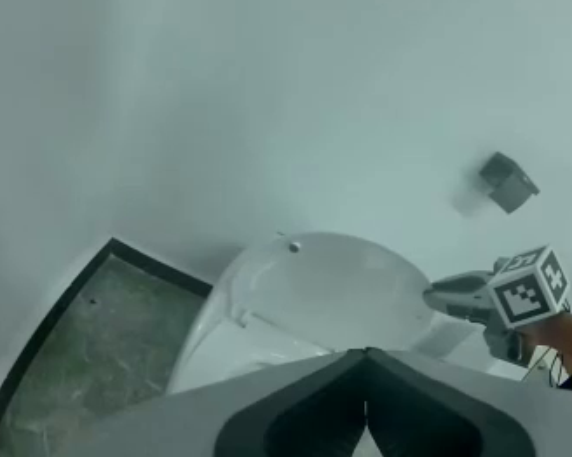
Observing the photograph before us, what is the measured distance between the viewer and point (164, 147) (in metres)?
0.807

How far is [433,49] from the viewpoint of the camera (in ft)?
1.777

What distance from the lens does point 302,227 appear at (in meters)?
0.899

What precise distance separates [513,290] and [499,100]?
2.239ft

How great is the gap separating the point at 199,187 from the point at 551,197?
130.0 centimetres

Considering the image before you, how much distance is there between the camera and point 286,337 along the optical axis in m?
0.611

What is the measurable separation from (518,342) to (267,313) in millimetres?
516

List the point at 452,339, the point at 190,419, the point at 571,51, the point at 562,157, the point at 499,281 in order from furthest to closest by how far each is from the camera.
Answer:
the point at 452,339
the point at 562,157
the point at 571,51
the point at 499,281
the point at 190,419

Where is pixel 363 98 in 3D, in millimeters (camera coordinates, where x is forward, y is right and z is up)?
(649, 198, 357)

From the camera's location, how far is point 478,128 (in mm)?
624

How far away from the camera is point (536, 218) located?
743 millimetres

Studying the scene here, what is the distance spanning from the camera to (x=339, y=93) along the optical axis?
654 millimetres

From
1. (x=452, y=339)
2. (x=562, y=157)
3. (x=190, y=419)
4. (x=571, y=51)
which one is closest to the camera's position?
(x=190, y=419)

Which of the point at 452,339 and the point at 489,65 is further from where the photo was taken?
the point at 452,339

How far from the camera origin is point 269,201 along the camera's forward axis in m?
0.862

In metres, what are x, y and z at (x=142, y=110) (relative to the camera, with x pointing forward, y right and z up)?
(0.752, -0.448, 0.345)

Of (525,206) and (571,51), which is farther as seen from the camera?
(525,206)

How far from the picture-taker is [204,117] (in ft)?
2.439

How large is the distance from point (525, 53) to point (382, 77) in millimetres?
457

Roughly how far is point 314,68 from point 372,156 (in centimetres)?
29.6

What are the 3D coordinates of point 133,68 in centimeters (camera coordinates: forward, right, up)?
(66.9, -45.3, 43.8)

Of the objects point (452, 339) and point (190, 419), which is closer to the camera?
point (190, 419)

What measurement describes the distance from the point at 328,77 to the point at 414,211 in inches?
19.98
